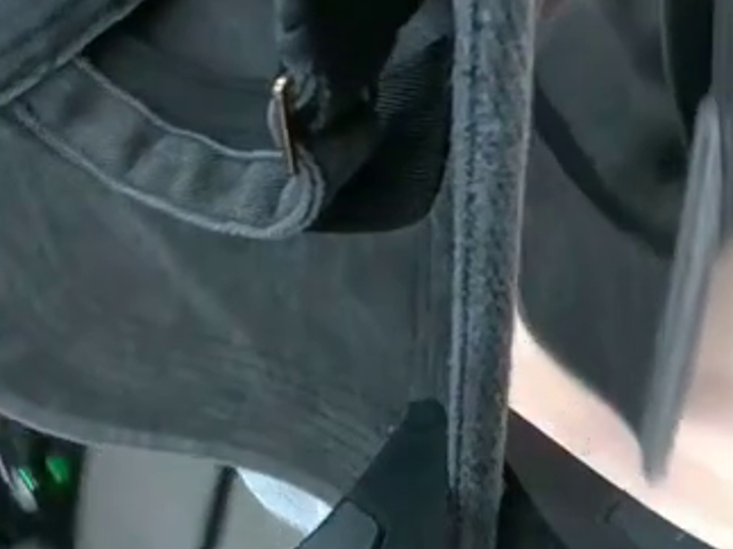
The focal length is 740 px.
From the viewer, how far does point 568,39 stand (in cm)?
31.4

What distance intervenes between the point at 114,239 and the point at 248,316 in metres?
0.036

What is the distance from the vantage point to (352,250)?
6.09 inches

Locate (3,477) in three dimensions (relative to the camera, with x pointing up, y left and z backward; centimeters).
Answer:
(-16.8, 29.9, -61.6)

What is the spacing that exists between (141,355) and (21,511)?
538 mm

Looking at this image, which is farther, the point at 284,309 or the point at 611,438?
the point at 611,438

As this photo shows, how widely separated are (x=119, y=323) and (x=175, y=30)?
66 millimetres

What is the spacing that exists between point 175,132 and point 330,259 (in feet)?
0.147

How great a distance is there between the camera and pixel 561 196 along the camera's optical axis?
327 millimetres

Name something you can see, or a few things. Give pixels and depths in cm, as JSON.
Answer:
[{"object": "grey hat", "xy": [470, 398], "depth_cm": 7.8}]

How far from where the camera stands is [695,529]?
0.303 metres

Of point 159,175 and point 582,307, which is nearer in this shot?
point 159,175

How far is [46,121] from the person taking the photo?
0.169 meters

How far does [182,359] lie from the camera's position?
169mm

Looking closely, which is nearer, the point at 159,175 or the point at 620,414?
the point at 159,175

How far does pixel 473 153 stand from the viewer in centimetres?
7.2

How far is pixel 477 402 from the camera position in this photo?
3.07 inches

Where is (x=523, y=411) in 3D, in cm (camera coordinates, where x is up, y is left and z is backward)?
(-6.7, -7.6, -35.3)
